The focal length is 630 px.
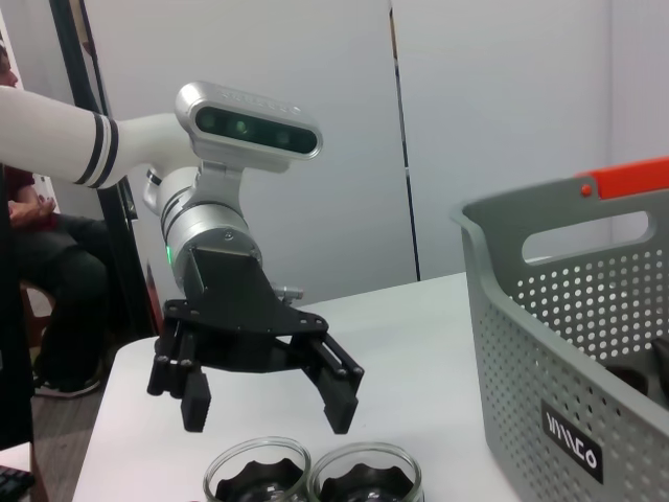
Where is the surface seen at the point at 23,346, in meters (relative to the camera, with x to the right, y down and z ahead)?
(-0.442, 0.128, 0.891)

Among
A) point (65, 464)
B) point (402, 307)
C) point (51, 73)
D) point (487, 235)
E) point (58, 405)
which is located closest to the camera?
point (487, 235)

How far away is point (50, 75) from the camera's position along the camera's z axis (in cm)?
252.0

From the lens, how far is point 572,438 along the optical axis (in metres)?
0.335

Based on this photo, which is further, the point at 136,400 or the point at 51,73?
the point at 51,73

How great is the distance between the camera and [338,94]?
0.918 metres

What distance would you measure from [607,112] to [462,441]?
0.573m

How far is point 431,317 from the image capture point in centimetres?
73.4

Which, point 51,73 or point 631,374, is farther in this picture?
point 51,73

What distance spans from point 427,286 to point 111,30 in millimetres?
532

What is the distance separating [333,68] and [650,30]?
40.5 cm

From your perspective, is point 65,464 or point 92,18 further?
point 65,464

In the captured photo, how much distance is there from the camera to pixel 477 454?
0.492m

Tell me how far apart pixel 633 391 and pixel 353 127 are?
71.2cm

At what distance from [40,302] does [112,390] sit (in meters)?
2.056

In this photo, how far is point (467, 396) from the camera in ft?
1.862

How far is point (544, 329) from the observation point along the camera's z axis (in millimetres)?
343

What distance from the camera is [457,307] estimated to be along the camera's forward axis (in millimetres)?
748

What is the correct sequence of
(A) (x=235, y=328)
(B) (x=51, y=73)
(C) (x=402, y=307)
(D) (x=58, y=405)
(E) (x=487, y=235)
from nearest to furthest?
(A) (x=235, y=328) → (E) (x=487, y=235) → (C) (x=402, y=307) → (D) (x=58, y=405) → (B) (x=51, y=73)

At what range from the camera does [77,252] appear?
6.948 feet

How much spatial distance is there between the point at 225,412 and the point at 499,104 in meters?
0.584

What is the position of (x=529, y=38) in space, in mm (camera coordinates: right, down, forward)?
(257, -295, 870)

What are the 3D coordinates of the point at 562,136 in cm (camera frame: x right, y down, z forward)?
(31.5, -16.8, 90.5)
